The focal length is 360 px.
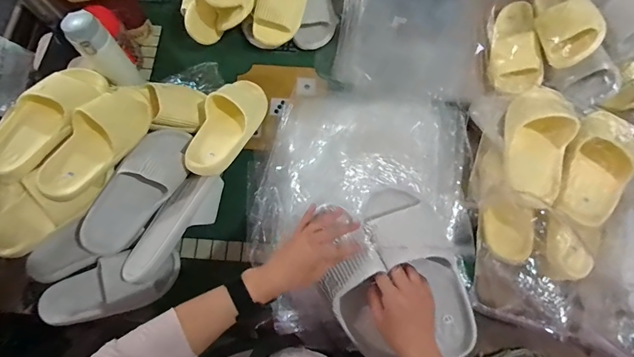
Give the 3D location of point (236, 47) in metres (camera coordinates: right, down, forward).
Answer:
(-0.187, -0.304, 0.825)

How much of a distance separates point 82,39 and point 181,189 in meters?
0.305

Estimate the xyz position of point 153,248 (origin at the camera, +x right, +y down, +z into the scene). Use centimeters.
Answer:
(-28.2, 12.1, 61.2)

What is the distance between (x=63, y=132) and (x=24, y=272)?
282 millimetres

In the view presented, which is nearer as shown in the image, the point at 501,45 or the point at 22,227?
the point at 22,227

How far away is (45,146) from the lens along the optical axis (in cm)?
61.2

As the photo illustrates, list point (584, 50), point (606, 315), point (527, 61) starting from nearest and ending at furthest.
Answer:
point (606, 315) < point (584, 50) < point (527, 61)

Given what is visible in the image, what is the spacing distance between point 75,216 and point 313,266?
47.5 cm

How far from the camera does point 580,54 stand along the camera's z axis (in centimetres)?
68.9

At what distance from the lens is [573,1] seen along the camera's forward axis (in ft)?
2.272

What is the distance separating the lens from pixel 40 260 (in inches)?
25.81

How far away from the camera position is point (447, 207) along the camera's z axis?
681 millimetres

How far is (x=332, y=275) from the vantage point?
49.5 cm

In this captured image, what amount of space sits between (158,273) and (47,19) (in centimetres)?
58.6

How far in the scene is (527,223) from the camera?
633 millimetres

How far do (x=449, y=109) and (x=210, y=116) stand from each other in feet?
1.610

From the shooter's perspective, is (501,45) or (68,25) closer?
(68,25)

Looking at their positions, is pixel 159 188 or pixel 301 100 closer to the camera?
pixel 159 188

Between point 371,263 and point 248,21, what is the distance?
61.8 centimetres

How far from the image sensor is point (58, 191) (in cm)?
58.8

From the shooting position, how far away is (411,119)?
2.400 ft

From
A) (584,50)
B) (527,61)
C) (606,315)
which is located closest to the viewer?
(606,315)

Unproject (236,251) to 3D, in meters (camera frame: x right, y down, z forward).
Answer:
(-0.160, 0.146, 0.706)
